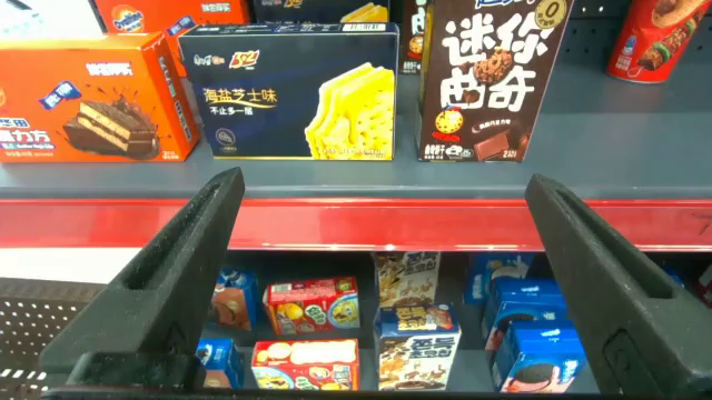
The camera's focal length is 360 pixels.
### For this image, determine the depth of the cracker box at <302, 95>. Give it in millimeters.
About 272 millimeters

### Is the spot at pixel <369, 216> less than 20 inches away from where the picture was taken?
Yes

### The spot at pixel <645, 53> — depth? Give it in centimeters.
About 40.3 centimeters

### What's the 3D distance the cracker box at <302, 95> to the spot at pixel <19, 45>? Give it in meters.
About 0.203 meters

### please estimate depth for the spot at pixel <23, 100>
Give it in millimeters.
About 282 millimeters

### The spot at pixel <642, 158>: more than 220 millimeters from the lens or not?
Yes

